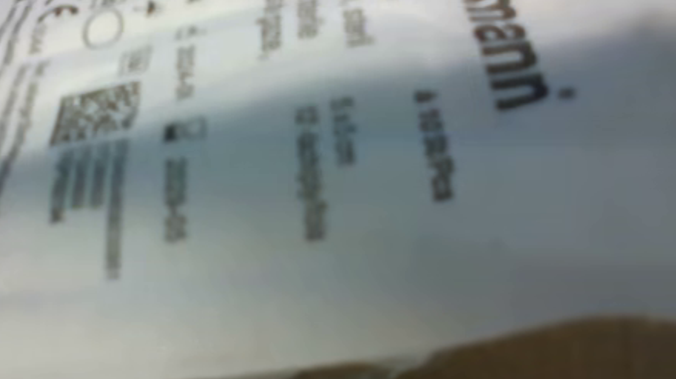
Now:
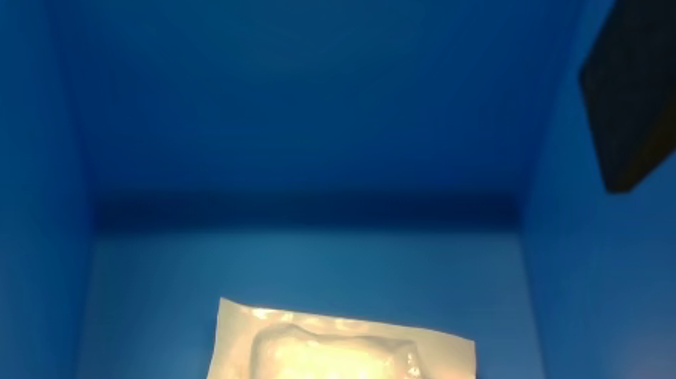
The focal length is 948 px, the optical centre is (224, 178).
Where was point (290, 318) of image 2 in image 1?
out of view
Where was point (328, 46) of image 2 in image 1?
out of view
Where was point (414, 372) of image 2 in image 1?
out of view
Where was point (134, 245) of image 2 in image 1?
out of view
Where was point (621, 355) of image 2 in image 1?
out of view
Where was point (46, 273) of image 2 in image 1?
out of view
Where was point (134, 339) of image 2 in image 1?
out of view
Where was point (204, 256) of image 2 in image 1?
out of view
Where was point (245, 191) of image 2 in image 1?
out of view
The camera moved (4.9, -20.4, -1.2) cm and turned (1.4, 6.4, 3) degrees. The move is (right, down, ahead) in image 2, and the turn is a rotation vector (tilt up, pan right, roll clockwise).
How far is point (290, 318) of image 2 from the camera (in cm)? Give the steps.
In image 1: out of view, so can't triangulate
Depth by eye ≈ 26.7 cm
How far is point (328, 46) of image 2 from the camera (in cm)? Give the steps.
In image 1: out of view, so can't triangulate
Depth by eye ≈ 24.5 cm
